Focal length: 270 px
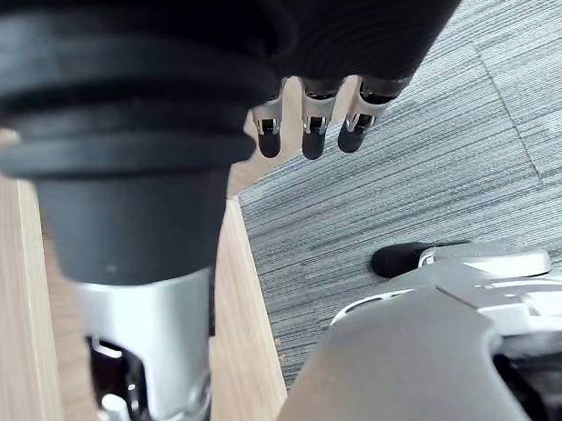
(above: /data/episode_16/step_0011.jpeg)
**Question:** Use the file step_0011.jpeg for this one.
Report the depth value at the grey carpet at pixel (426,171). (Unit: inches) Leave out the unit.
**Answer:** 22.8

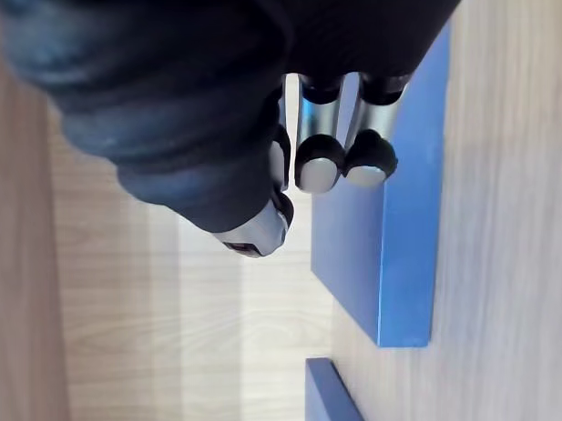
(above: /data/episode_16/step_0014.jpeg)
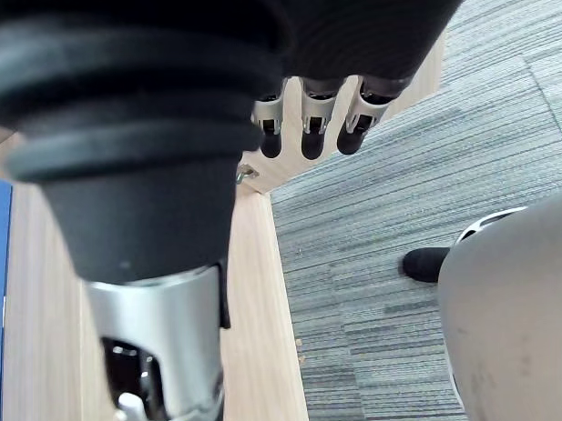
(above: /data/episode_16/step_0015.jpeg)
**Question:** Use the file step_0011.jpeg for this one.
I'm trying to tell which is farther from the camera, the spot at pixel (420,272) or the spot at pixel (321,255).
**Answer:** spot at pixel (321,255)

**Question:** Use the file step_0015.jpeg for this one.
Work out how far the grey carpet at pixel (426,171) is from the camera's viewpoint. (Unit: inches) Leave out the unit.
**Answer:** 23.5

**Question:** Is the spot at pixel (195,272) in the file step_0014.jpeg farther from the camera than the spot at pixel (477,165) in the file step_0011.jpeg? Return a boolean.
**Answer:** False

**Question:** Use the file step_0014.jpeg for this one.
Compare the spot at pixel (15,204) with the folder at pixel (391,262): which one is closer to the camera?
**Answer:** folder at pixel (391,262)

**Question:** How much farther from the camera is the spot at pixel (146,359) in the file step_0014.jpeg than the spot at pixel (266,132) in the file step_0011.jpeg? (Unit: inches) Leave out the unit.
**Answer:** 8.9

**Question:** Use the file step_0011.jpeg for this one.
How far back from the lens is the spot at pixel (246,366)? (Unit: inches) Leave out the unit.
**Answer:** 23.3

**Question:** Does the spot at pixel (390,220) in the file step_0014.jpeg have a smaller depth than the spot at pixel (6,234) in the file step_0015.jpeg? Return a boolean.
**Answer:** True

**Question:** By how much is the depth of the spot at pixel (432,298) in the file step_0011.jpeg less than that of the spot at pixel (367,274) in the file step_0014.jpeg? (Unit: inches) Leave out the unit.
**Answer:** 4.5

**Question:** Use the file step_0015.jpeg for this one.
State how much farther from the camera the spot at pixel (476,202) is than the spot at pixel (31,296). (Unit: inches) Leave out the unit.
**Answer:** 11.1

